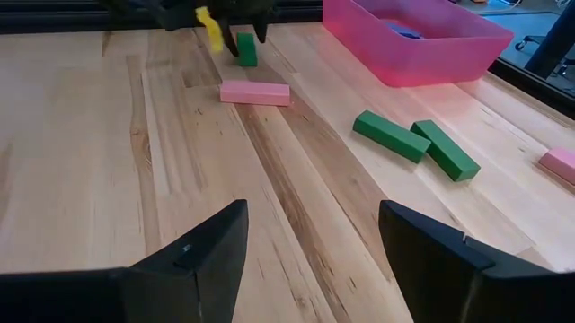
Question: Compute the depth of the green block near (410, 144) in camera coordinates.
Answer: That's 0.277 m.

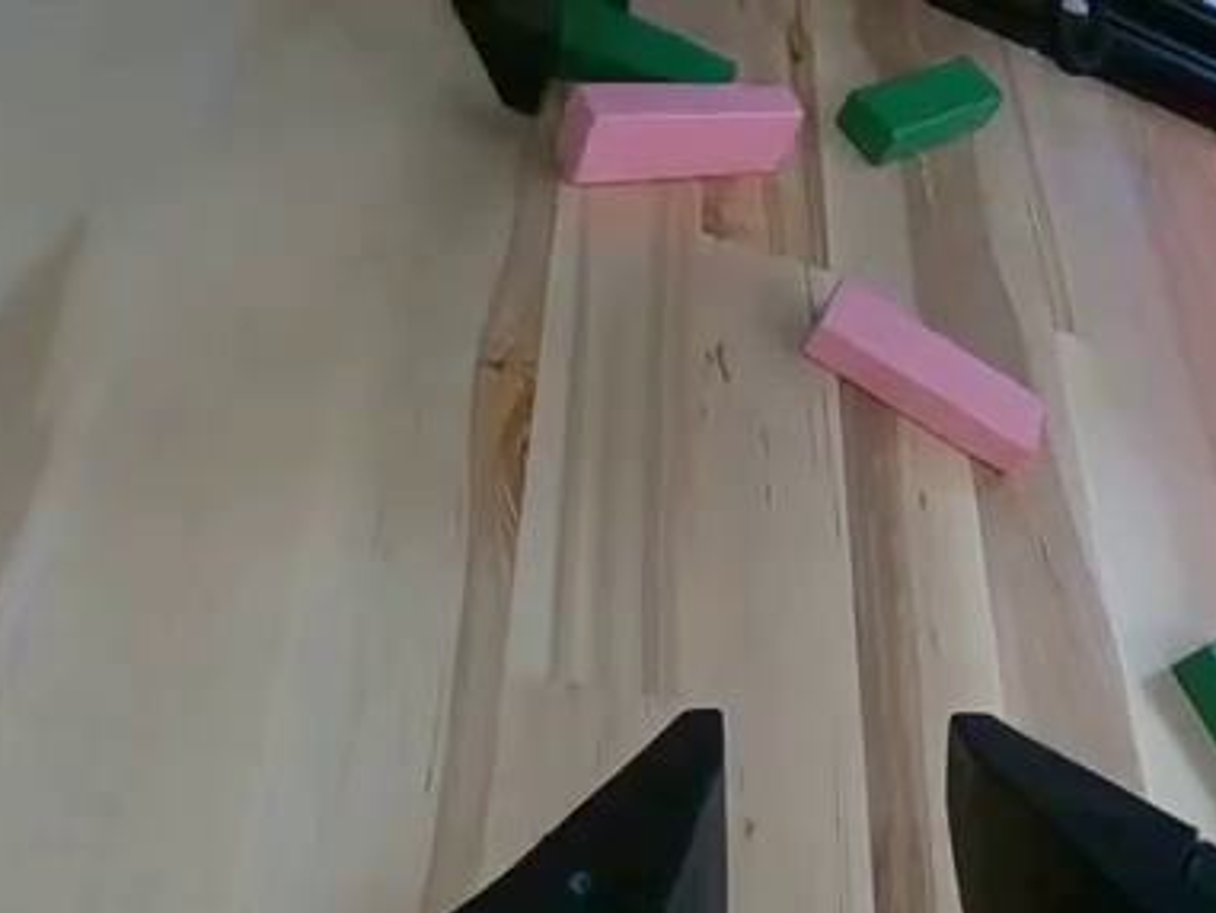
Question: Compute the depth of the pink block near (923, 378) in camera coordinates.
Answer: That's 0.304 m.

